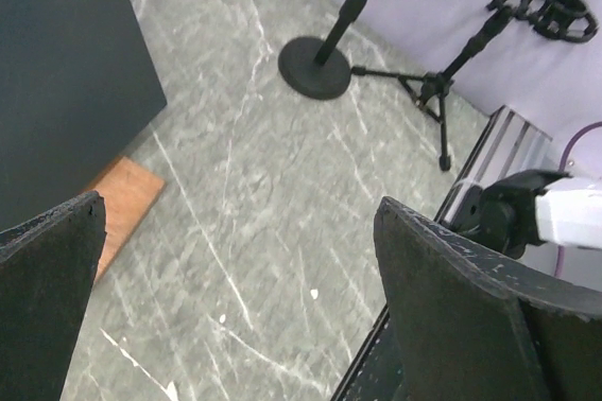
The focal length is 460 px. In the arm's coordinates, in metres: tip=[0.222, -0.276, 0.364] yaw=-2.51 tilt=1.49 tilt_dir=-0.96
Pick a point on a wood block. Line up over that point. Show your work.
Wood block: at (125, 184)
Where the gripper would land: (151, 367)
Offset right in the image ≈ -0.054 m
Offset up in the image ≈ 0.176 m
Image right, in the arm's axes = (cos(yaw), sin(yaw)) = (cos(-2.51), sin(-2.51)) = (-0.807, -0.590)
Image up, in the arm's axes = (-sin(yaw), cos(yaw)) = (0.590, -0.807)
Move = offset right × image right + offset up × image up = -0.054 × (-0.807, -0.590) + 0.176 × (0.590, -0.807) = (0.147, -0.110) m
Target = tip + move = (0.222, -0.276) + (0.147, -0.110) = (0.369, -0.386) m
Distance to move = √(0.147² + (-0.110)²) = 0.184 m
Lined up to begin with (within 0.02 m)? 0.184 ≥ 0.02, so no
